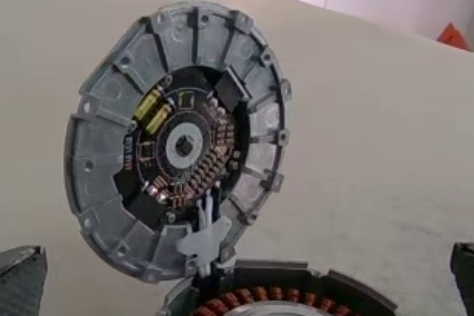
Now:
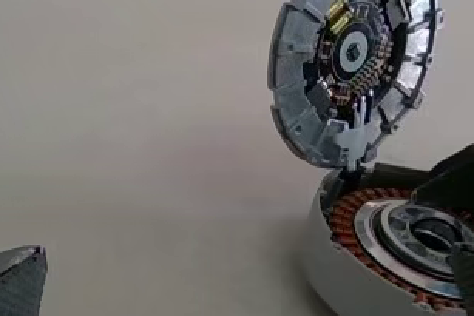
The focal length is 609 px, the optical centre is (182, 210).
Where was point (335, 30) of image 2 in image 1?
[153, 128]
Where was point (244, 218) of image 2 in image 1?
out of view
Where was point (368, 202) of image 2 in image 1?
[227, 312]
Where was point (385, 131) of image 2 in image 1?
[242, 223]
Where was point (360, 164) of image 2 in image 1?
[216, 266]
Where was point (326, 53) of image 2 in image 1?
[147, 154]
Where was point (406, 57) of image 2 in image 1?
[253, 139]
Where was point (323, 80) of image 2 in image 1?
[150, 185]
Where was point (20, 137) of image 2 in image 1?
out of view
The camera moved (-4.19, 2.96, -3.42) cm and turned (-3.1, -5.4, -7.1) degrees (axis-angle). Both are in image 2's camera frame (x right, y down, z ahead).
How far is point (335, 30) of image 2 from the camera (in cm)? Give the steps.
In image 1: (153, 128)
Lens distortion: small
Without the rotation = (153, 128) rotated by (3.1, 5.4, 7.1) degrees = (223, 95)
Parallax in x = 223 − 335 = -112 px
Pixels from centre = 223 − 182 = 41 px
Depth = (focal length × move right − pixels from centre × move ahead) ÷ parallax = (609 × (-4.19) − 41 × (-3.42)) ÷ (-112) = (-2551.71 − (-140.22)) ÷ (-112) = -2411.49 ÷ (-112) = 21.5 cm
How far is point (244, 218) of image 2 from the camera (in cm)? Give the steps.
In image 1: out of view, so can't triangulate
Depth by eye ≈ 25.3 cm
